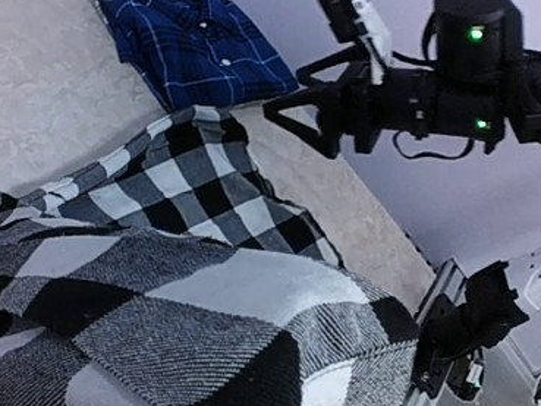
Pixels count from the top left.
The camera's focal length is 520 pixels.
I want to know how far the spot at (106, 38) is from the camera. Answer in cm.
It's 61.8 cm away.

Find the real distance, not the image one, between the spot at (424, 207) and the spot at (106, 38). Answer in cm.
Roughly 57.3 cm in a straight line.

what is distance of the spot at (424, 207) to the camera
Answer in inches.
Roughly 33.8 in from the viewpoint.

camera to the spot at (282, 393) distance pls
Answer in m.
Roughly 0.082 m.

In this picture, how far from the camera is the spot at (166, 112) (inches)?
Its depth is about 24.2 in.

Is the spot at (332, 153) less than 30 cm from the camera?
No.

